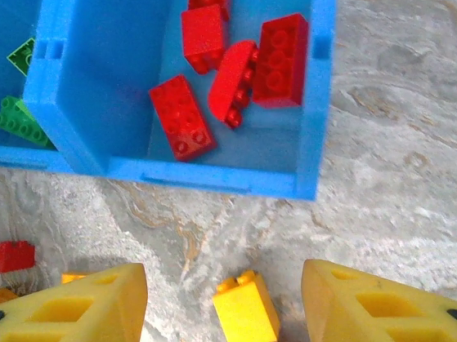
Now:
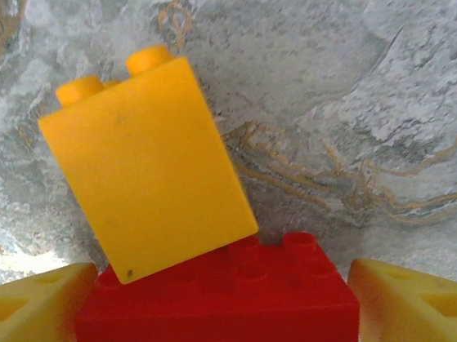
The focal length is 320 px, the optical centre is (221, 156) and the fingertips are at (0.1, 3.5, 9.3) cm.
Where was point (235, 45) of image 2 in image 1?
[275, 263]
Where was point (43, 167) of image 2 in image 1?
[201, 306]
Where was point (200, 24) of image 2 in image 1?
[262, 255]
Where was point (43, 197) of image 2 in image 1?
[200, 318]
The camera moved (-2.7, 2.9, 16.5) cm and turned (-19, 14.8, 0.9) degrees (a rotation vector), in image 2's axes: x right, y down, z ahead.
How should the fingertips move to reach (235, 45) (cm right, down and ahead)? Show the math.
Match in image 1: (275, 263)
Lens distortion: small
Without the rotation = (275, 263) rotated by (19, -14.8, -0.9) degrees = (191, 152)
Disparity in y = 152 - 45 = 107 px
Pixels from centre = 152 - 156 = -4 px
Depth = (focal length * move down - pixels from centre * move ahead) / disparity = (320 * 2.9 - (-4) * 16.5) / 107 = (928 - (-66)) / 107 = 994 / 107 = 9.3 cm
Right of the camera = (x - centre x) * depth / focal length = (235 - 221) * 9.3 / 320 = 0.4 cm
Down from the camera = (y - centre y) * depth / focal length = (45 - 156) * 9.3 / 320 = -3.2 cm
From the fingertips = (right, down, depth) - fingertips = (0.4, -3.2, 9.3) - (0.1, 3.5, 9.3) = (0.3, -6.7, 0.0) cm
If I closed now, would that point be between the fingertips? no
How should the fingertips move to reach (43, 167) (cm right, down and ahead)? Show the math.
Match in image 1: (201, 306)
Lens distortion: small
Without the rotation = (201, 306) rotated by (19, -14.8, -0.9) degrees = (121, 195)
Disparity in x = 121 - 43 = 78 px
Pixels from centre = 121 - 221 = -100 px
Depth = (focal length * move right - pixels from centre * move ahead) / disparity = (320 * (-2.7) - (-100) * 16.5) / 78 = (-864 - (-1650)) / 78 = 786 / 78 = 10.1 cm
Right of the camera = (x - centre x) * depth / focal length = (43 - 221) * 10.1 / 320 = -5.6 cm
Down from the camera = (y - centre y) * depth / focal length = (167 - 156) * 10.1 / 320 = 0.3 cm
From the fingertips = (right, down, depth) - fingertips = (-5.6, 0.3, 10.1) - (0.1, 3.5, 9.3) = (-5.7, -3.2, 0.8) cm
If I closed now, would that point be between the fingertips? no
